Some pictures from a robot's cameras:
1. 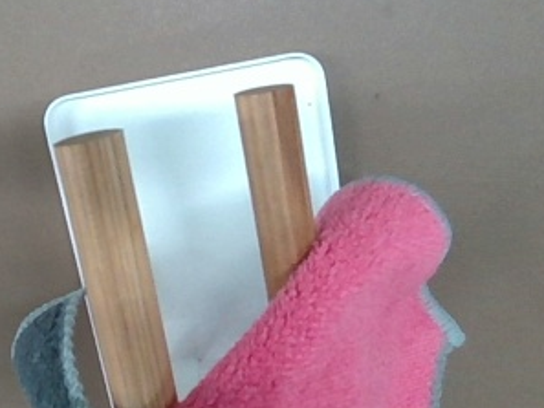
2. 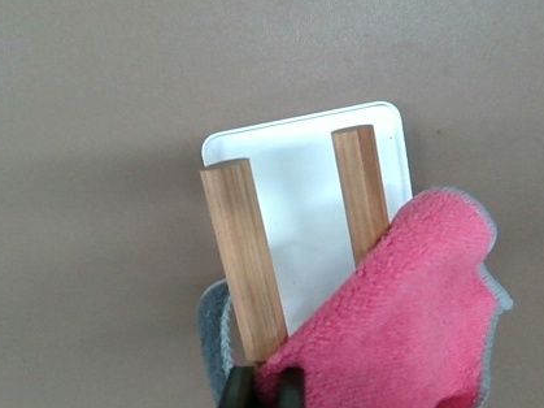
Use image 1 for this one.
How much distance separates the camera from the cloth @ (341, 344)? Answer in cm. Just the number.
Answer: 17.2
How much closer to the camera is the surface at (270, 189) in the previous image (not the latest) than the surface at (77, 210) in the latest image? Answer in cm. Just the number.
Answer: 11.1
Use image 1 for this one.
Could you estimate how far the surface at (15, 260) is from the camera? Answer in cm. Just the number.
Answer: 27.5
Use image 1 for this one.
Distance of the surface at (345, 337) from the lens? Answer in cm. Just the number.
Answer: 17.3
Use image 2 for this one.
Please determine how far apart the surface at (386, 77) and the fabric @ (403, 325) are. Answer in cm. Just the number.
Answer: 13.8
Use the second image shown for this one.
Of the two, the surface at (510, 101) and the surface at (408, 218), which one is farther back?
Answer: surface at (510, 101)
